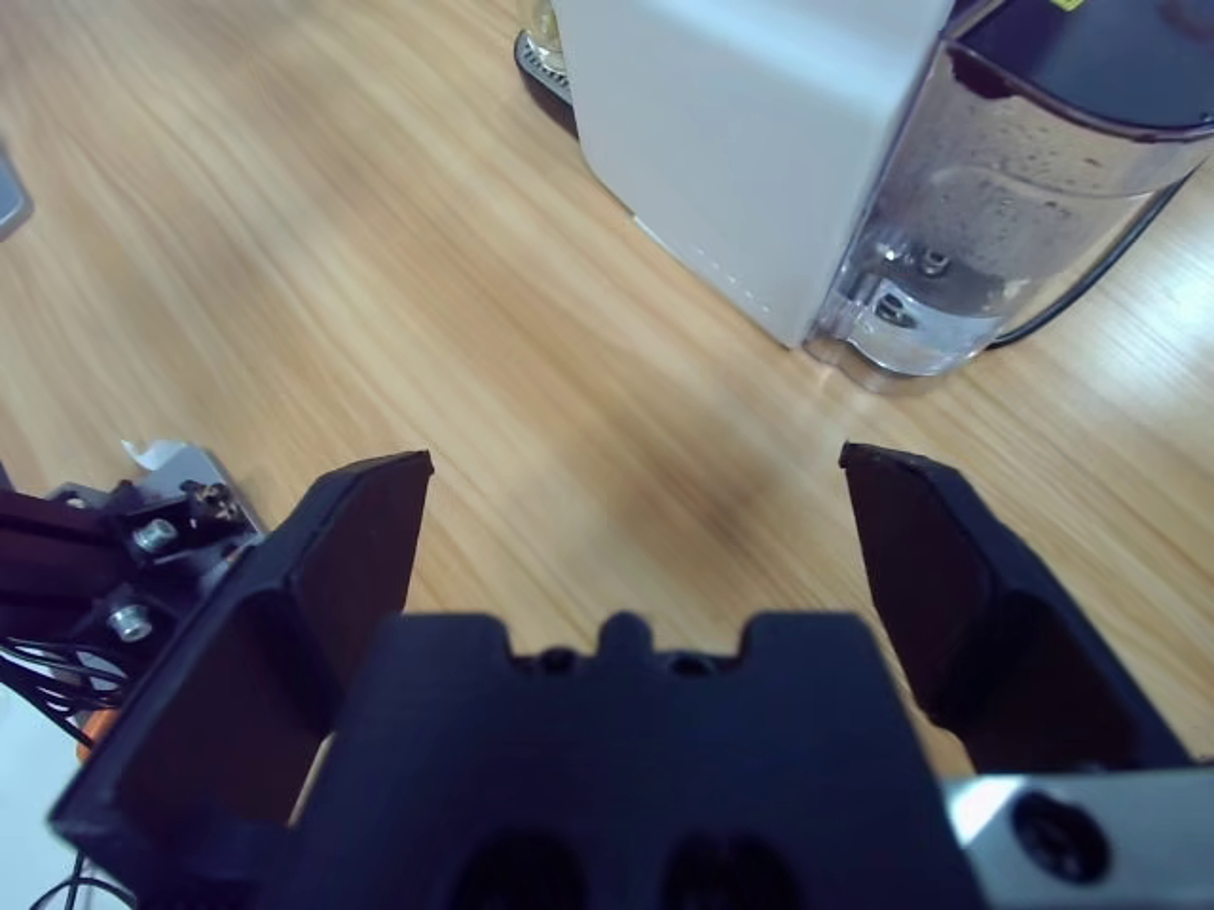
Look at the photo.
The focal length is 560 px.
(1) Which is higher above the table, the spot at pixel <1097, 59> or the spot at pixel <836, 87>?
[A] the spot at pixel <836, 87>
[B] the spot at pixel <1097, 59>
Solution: B
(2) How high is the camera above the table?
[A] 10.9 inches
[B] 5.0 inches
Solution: A
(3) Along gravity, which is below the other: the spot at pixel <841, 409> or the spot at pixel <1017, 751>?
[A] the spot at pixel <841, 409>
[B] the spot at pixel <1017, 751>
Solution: A
